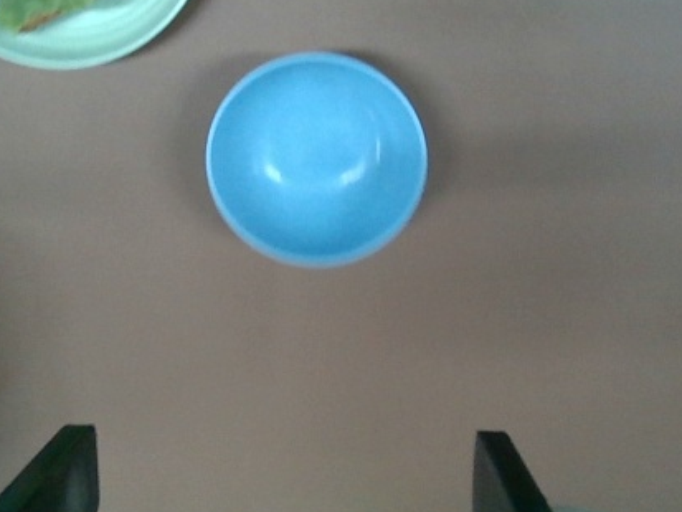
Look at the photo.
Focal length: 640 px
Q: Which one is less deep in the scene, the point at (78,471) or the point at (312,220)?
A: the point at (78,471)
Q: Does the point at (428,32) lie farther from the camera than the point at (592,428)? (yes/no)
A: no
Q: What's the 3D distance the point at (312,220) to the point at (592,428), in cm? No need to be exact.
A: 31 cm
